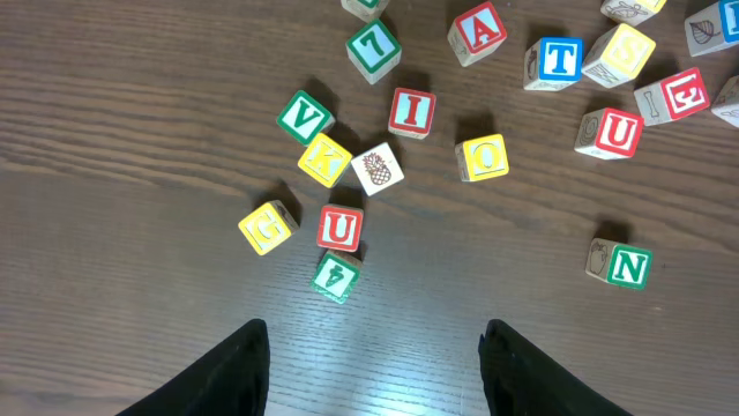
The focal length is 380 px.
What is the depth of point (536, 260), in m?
0.31
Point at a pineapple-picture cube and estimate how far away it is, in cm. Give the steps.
Position in the image: (375, 165)
Edges: (359, 178), (396, 159)
Apparent size = √((396 - 359)² + (178 - 159)²) = 42 px
Real size ≈ 3.0 cm
Distance from the camera = focal length × real size / apparent size = 380 × 3.0 / 42 = 27.1 cm
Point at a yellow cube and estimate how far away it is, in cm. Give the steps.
Position in the image: (268, 225)
Edges: (248, 241), (287, 212)
Apparent size = √((287 - 248)² + (241 - 212)²) = 49 px
Real size ≈ 3.6 cm
Distance from the camera = focal length × real size / apparent size = 380 × 3.6 / 49 = 27.9 cm
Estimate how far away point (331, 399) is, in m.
0.32
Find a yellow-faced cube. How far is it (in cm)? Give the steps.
Position in the image: (325, 162)
Edges: (308, 148), (342, 173)
Apparent size = √((342 - 308)² + (173 - 148)²) = 42 px
Real size ≈ 3.0 cm
Distance from the camera = focal length × real size / apparent size = 380 × 3.0 / 42 = 27.1 cm
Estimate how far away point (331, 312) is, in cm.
31.5
